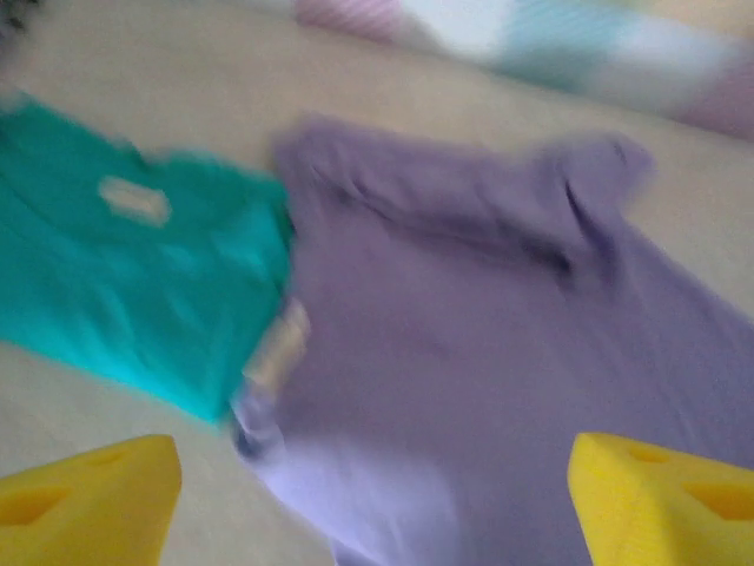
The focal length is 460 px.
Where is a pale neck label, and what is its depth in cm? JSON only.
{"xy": [132, 198], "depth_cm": 29.6}
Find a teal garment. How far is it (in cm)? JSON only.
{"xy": [105, 283], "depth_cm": 26.3}
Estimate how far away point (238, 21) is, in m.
0.396
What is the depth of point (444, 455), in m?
0.292
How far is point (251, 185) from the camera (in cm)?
30.0
